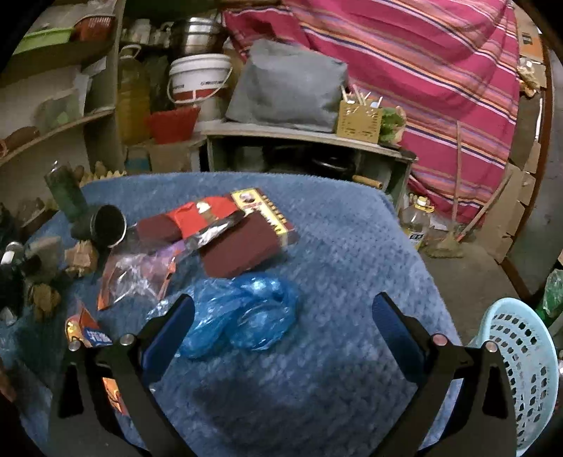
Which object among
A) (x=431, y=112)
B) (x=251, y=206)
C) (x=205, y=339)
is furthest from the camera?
(x=431, y=112)

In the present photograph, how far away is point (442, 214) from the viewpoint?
1.095 metres

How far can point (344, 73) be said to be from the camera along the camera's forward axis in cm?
58.7

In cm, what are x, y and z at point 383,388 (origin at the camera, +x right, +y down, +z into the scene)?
(7.6, 11.9, 11.8)

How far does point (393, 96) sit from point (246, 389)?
3.912 feet

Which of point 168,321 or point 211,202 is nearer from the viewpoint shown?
point 168,321

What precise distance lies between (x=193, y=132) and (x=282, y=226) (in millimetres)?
735

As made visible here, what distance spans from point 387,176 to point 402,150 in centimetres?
12.4

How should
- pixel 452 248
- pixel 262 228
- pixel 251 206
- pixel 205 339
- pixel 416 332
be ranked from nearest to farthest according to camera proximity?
pixel 416 332, pixel 205 339, pixel 262 228, pixel 251 206, pixel 452 248

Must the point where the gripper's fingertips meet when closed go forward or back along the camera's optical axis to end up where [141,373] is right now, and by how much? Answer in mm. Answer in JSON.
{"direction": "back", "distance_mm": 79}

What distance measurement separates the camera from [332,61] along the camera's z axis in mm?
573

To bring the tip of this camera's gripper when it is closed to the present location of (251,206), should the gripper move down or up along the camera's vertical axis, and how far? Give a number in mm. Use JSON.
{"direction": "up", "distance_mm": 69}

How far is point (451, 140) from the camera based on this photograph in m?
0.882

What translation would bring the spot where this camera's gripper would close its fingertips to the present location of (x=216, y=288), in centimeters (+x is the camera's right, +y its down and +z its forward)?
(-5.0, 0.6, 2.2)

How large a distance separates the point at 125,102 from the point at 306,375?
3.385 ft

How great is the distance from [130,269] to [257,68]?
2.578 feet

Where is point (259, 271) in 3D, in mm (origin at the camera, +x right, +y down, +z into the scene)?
(-24, 42, 222)

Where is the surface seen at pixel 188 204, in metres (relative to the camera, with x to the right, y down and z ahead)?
(-0.116, -0.033, 0.249)

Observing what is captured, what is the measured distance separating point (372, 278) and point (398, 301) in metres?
0.039

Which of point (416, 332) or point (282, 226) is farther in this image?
point (282, 226)

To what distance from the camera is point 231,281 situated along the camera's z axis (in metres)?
0.163

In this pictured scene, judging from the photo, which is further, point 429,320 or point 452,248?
point 452,248

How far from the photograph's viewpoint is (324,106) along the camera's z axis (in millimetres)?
653

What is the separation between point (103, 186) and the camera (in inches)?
14.43

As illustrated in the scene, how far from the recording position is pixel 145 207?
12.27 inches

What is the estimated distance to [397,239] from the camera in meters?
0.274

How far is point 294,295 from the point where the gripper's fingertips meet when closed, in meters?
0.039
